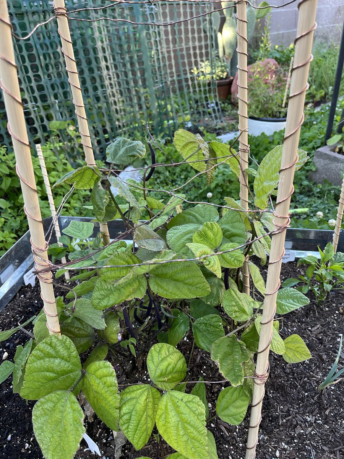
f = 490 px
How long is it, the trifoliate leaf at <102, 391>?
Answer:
Judging from the image, the trifoliate leaf at <102, 391> is about 0.11 m long.
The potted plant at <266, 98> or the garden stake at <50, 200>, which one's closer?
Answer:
In this photo, of the garden stake at <50, 200> and the potted plant at <266, 98>, the one closer to the camera is the garden stake.
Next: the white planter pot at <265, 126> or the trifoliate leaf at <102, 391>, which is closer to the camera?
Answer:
Of the trifoliate leaf at <102, 391> and the white planter pot at <265, 126>, the one nearer the lens is the trifoliate leaf.
